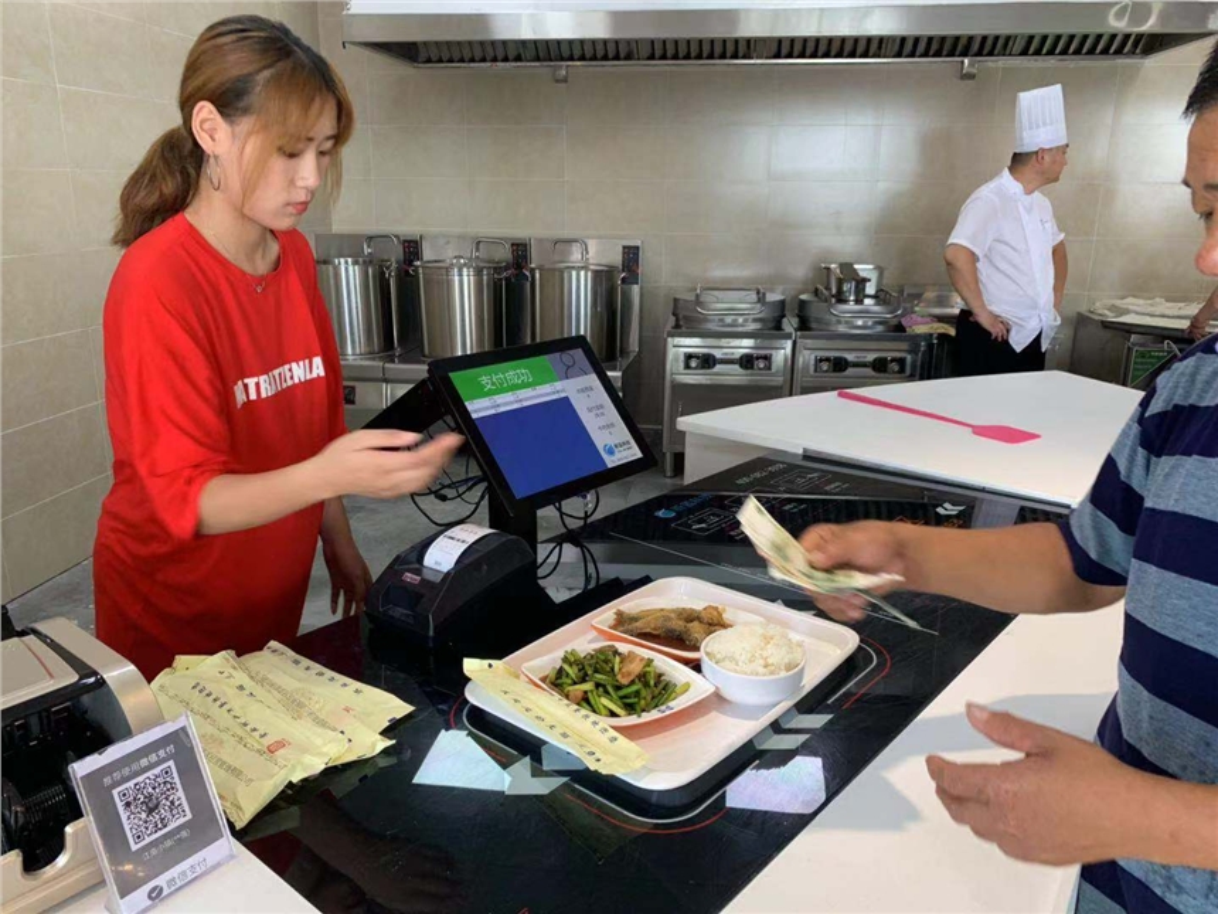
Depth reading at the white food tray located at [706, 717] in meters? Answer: 1.16
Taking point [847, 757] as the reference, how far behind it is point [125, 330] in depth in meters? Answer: 0.22
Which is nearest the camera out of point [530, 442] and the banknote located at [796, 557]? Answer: banknote located at [796, 557]
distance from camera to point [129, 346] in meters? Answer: 1.35
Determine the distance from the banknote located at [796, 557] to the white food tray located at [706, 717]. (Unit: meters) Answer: 0.19
